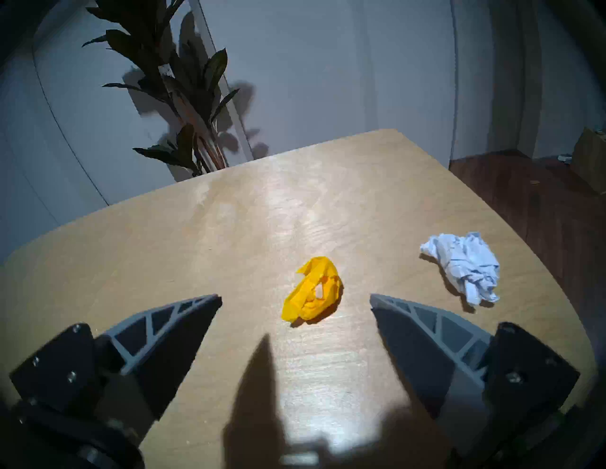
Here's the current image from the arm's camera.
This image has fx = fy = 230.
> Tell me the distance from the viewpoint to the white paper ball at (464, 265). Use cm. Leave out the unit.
12.9
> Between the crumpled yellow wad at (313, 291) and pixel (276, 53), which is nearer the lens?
crumpled yellow wad at (313, 291)
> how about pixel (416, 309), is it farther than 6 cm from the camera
yes
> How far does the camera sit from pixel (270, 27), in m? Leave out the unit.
1.086
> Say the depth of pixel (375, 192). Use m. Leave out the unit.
0.252
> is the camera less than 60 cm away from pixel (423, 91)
no
